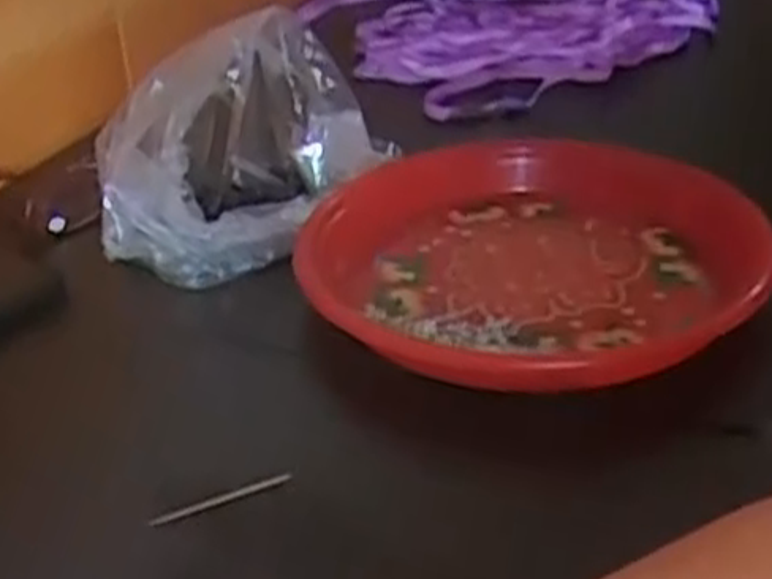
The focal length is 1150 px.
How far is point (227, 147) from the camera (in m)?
0.59
